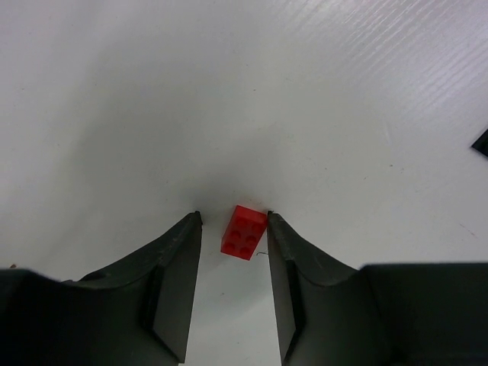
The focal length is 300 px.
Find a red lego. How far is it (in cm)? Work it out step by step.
Pixel: (246, 228)
Edge pixels: (234, 256), (253, 210)
Apparent span = √((253 - 234)² + (256 - 210)²) = 50 px
True span ≈ 2.5 cm
Depth = focal length × true span / apparent span = 300 × 2.5 / 50 = 15.0 cm
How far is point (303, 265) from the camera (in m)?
0.08
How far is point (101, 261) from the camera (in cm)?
16.2
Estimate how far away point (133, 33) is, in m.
0.11
